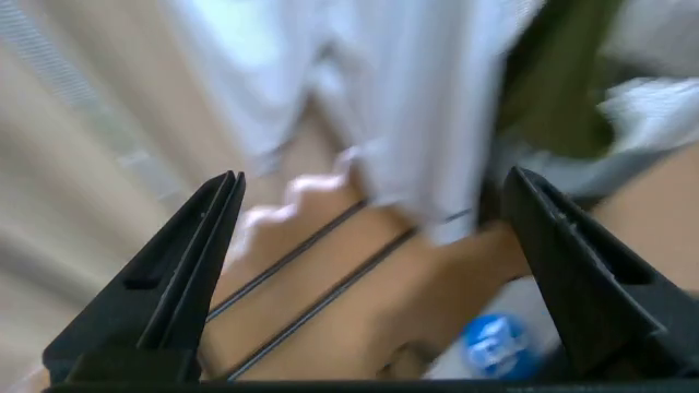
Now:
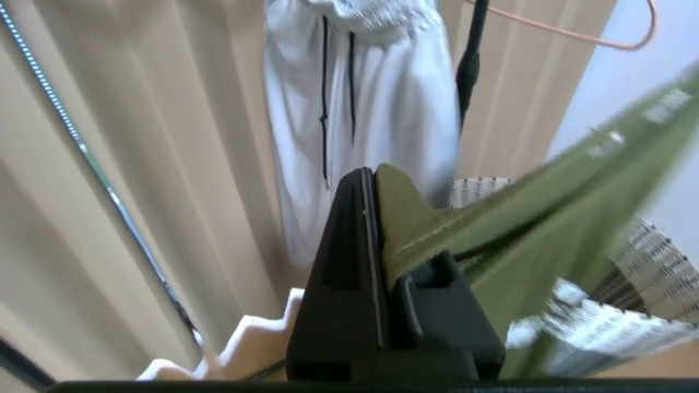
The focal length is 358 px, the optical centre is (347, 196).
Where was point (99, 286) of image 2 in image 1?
[67, 185]
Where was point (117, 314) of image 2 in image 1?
[101, 218]
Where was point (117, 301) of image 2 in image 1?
[95, 202]
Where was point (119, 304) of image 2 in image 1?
[98, 205]
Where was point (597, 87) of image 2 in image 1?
out of view
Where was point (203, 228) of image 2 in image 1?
[165, 102]
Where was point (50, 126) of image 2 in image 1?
out of view
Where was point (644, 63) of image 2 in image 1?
out of view
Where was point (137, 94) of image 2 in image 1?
out of view
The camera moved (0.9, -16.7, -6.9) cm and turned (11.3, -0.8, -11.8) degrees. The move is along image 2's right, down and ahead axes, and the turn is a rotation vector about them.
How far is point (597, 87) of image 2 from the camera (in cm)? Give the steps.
Match in image 1: out of view, so can't triangulate
Depth ≈ 117.9 cm
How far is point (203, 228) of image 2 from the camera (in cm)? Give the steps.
Match in image 1: (165, 102)
Lens distortion: small
Corrected for the turn = (165, 102) rotated by (-11.3, 0.8, 11.8) degrees = (193, 142)
Shift in y = 142 - 228 = -86 px
Pixels from centre = 142 - 196 = -54 px
Depth = (focal length × move down - pixels from centre × move ahead) / shift = (358 × (-16.7) - (-54) × (-6.9)) / (-86) = (-5978.6 - 372.6) / (-86) = -6351.2 / (-86) = 73.9 cm
